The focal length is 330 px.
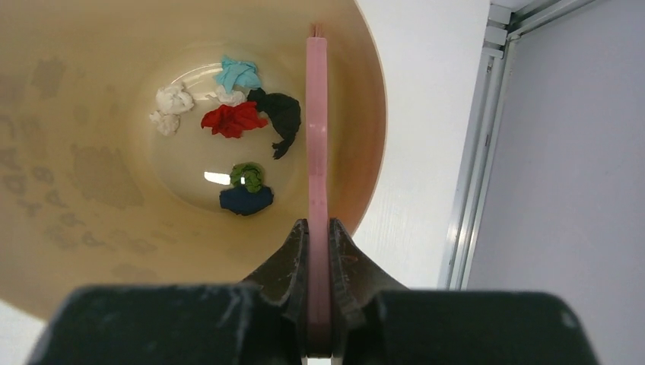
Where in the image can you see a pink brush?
(316,138)

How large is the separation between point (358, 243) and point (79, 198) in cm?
31.2

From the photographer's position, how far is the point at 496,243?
460 mm

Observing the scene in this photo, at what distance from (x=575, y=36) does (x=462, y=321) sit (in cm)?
51.1

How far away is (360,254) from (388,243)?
1.184 ft

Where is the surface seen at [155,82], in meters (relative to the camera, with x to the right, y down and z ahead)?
(-0.155, -0.094, 0.307)

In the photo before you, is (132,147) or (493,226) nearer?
(132,147)

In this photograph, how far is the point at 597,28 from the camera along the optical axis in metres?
0.375

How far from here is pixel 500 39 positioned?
46.4 centimetres

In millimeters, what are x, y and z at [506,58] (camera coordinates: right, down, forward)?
(271, -180, 472)

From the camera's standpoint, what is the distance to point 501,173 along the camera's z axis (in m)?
0.478

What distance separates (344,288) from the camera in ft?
0.244

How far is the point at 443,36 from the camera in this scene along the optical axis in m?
0.429

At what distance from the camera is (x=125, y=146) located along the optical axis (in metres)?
0.294

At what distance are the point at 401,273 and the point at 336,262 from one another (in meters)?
0.388

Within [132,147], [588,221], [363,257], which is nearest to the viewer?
[363,257]

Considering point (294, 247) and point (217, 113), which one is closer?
point (294, 247)

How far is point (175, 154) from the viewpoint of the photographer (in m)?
0.333
